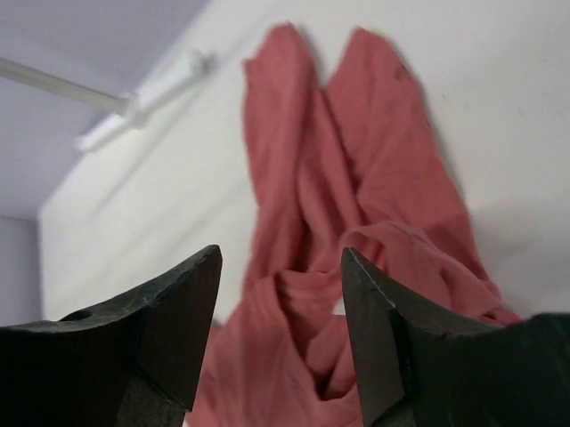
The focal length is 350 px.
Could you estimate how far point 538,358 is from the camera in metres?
0.035

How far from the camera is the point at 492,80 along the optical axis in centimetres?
27.0

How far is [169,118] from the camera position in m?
0.542

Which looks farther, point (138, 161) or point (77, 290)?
point (77, 290)

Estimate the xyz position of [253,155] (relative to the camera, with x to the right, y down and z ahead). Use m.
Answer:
(-0.044, -0.062, 0.389)

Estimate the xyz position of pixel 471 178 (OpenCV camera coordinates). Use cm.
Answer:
(13.9, -2.5, 27.0)

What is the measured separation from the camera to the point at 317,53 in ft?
1.248

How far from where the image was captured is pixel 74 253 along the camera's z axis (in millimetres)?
691

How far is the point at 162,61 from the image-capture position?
0.580 m

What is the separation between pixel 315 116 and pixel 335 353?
22.1 centimetres

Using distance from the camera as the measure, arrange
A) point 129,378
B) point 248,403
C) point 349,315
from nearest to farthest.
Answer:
1. point 129,378
2. point 349,315
3. point 248,403

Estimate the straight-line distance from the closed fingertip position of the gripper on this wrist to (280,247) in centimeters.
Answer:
18.6

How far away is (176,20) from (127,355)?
1.916 ft

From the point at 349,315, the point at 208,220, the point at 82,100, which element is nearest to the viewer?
the point at 349,315

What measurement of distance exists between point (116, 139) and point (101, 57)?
0.489 ft

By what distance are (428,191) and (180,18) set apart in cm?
47.2

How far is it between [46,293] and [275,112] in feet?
2.289

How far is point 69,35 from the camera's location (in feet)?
1.646

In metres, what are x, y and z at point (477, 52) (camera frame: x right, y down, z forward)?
(0.150, -0.129, 0.280)

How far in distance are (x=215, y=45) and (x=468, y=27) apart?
341mm

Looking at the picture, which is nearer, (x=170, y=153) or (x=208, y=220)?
(x=208, y=220)

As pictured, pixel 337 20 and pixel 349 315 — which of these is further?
pixel 337 20

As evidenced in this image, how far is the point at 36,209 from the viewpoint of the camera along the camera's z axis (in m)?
0.839

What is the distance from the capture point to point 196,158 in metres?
0.488

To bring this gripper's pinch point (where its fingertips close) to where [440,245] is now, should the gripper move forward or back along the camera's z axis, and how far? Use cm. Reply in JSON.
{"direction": "forward", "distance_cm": 11.3}

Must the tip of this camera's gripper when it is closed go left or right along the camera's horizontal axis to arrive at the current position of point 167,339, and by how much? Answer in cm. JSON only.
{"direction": "left", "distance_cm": 2.7}

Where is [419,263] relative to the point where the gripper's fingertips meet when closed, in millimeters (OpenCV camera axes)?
(73, 9, 35)
